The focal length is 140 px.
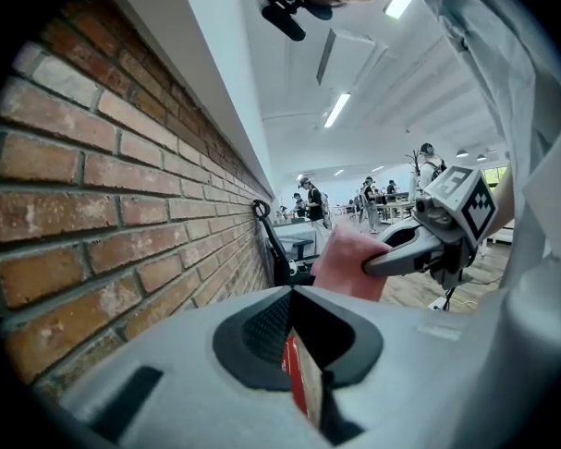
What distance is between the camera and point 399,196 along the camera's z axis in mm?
3050

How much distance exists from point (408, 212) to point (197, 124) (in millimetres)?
4032

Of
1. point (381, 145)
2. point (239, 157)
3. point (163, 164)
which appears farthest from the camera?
point (381, 145)

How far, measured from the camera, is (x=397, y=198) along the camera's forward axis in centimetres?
310.2

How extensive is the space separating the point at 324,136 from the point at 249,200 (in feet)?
11.525

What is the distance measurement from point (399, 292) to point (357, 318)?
1.758 m

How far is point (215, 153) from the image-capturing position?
1.834 feet

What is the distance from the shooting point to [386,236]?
0.186 m

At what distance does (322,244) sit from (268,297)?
1.625m

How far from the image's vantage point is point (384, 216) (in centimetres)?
389.7

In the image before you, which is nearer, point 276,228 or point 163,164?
point 163,164

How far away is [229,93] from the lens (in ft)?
1.081

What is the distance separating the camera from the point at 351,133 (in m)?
3.273

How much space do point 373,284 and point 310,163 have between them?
4120 millimetres

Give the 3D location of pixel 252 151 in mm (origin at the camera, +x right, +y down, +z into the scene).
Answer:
(-177, -458, 801)

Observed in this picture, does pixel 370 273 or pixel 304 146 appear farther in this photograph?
pixel 304 146

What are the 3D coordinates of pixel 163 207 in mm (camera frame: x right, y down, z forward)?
(-255, -35, 253)

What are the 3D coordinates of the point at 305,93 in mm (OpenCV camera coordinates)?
(421, -2334, 1890)

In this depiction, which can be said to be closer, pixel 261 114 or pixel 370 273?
pixel 370 273

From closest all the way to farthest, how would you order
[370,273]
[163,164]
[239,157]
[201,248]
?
1. [370,273]
2. [163,164]
3. [201,248]
4. [239,157]

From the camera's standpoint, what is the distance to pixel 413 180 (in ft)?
5.973

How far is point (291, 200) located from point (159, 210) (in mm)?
4347

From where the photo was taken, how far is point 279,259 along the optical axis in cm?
111.8
